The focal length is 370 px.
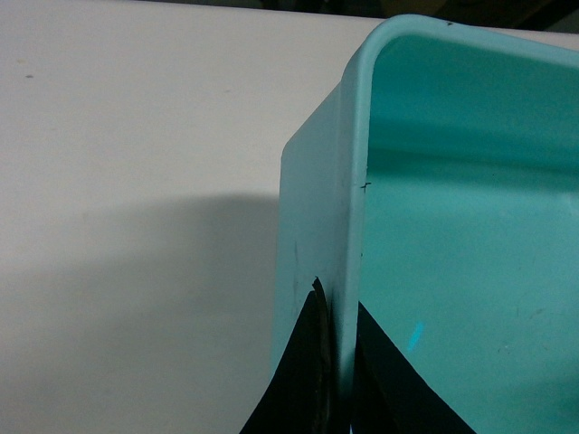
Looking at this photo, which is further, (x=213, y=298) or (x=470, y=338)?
(x=213, y=298)

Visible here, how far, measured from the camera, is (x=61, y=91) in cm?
25.2

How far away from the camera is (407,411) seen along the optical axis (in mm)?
62

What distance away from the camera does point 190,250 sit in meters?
0.265

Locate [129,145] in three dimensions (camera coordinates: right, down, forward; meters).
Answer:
(-0.120, -0.060, 0.261)

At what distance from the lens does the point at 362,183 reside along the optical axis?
0.240 feet

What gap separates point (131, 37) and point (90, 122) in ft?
0.240

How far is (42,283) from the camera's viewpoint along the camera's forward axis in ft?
0.792

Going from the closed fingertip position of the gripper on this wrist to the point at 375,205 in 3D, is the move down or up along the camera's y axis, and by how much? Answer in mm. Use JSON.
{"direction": "up", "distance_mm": 34}

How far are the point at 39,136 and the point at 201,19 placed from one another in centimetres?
14.9

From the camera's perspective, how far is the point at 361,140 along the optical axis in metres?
0.074

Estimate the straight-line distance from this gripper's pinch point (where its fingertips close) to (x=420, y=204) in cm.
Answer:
11.1

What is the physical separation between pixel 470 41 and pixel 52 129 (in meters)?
0.269

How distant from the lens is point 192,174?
271 millimetres

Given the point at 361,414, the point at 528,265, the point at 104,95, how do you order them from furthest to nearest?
the point at 104,95 → the point at 528,265 → the point at 361,414

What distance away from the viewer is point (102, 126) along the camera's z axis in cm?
25.7

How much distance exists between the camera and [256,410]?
0.205ft

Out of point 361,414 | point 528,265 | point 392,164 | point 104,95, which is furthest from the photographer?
point 104,95

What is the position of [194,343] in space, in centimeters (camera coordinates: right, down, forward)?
(-7.3, 8.3, 25.8)

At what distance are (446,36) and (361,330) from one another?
0.065 m

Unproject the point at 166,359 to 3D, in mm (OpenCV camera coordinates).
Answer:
(-91, 92, 253)

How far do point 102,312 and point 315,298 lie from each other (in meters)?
0.216

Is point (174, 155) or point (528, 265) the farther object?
point (174, 155)

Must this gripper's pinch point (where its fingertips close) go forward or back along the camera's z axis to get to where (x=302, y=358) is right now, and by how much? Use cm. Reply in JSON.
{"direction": "back", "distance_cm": 2.9}

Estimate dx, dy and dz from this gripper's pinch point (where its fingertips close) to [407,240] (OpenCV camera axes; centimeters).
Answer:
(4.8, -1.6, 8.7)

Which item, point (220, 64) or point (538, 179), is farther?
point (220, 64)

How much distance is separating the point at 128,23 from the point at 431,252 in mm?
269
